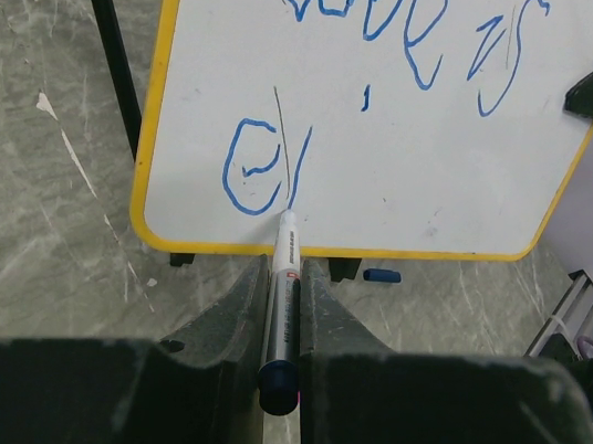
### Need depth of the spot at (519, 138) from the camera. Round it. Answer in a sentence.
As far as I can tell, the spot at (519, 138) is 26 cm from the camera.

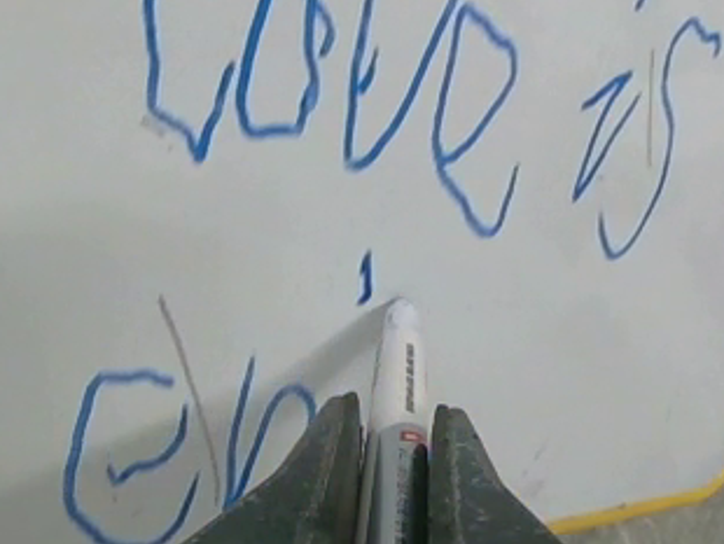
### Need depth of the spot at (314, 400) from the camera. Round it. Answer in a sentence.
As far as I can tell, the spot at (314, 400) is 22 cm from the camera.

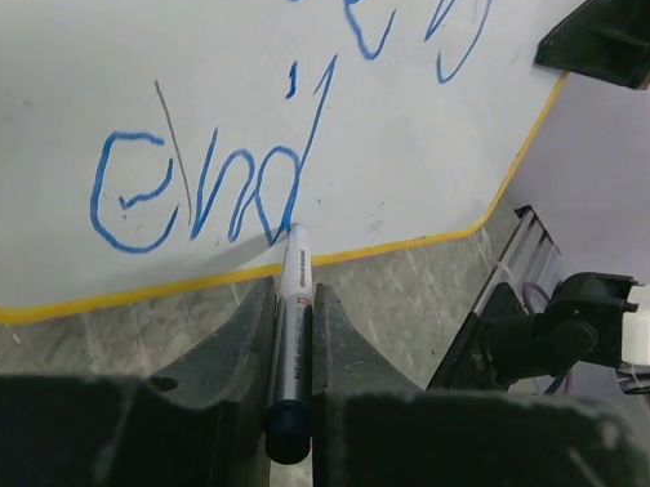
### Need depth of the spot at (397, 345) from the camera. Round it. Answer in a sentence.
As far as I can tell, the spot at (397, 345) is 46 cm from the camera.

